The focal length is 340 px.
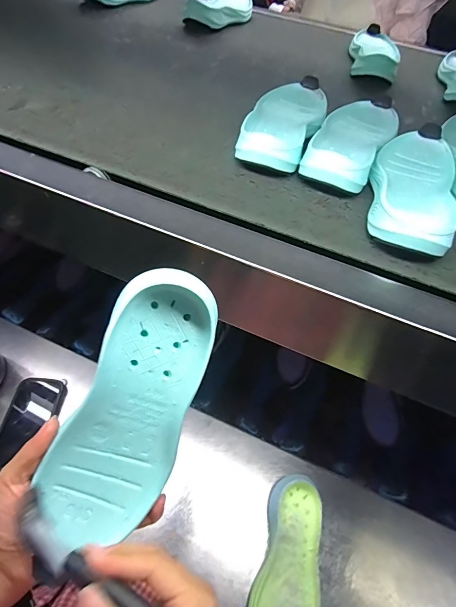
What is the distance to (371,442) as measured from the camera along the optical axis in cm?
68.3

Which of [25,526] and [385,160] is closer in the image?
[25,526]

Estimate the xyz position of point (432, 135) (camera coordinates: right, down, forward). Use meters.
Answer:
(0.244, -0.201, 0.411)

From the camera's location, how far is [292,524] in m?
0.516

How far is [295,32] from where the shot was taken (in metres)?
0.684

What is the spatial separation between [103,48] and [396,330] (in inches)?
28.56

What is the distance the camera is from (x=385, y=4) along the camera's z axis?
3.120 ft

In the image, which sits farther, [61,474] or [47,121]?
[47,121]

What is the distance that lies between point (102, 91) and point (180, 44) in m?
0.243

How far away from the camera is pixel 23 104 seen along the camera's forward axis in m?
0.425

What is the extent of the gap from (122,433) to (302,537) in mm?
412

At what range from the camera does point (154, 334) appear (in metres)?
0.245

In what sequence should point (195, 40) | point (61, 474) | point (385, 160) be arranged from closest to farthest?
point (61, 474), point (385, 160), point (195, 40)

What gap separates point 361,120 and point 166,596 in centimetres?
52.1

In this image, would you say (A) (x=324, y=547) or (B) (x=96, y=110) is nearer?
(B) (x=96, y=110)

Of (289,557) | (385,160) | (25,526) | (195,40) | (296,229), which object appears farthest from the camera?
(195,40)

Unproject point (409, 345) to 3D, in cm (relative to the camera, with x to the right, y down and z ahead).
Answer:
(35.7, 8.3, 67.8)

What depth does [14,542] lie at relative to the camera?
0.234 m

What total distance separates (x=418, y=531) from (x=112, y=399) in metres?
0.589

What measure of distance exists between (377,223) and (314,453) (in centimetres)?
54.3

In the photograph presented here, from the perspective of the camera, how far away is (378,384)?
0.710m

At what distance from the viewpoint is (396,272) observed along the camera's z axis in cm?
30.8

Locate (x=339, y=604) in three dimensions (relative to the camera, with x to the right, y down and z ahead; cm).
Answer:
(15.8, 42.8, 49.0)
